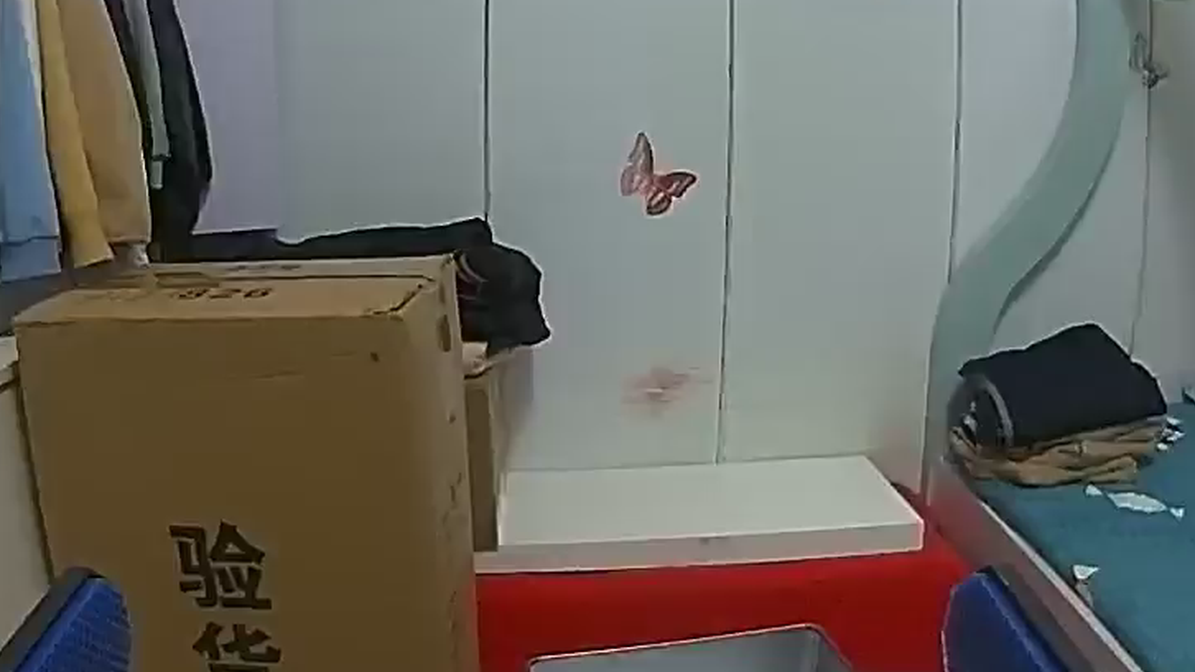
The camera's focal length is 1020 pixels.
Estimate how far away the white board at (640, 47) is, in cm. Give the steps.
Actual size ≈ 39.3 cm
Edges: (489, 47), (728, 47)
Size in pixels = 728 - 489 = 239 px
Depth = focal length · actual size / size in pixels = 1020 · 39.3 / 239 = 167.7 cm
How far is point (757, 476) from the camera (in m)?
1.687
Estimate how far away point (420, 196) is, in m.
1.684
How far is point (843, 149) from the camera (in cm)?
165.9
